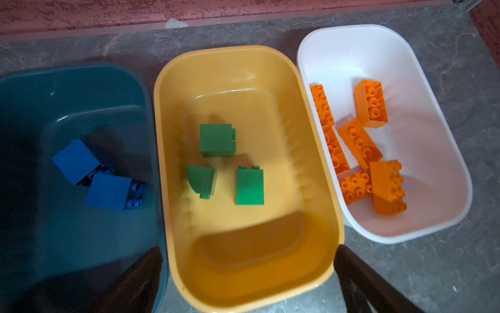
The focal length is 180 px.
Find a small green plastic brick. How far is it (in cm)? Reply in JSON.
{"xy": [217, 135], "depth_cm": 21.0}
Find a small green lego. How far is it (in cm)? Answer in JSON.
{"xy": [249, 177], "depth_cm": 20.2}
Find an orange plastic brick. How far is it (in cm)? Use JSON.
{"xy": [388, 179], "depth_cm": 21.9}
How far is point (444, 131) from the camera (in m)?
0.211
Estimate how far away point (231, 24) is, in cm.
29.5
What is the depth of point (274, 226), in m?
0.223
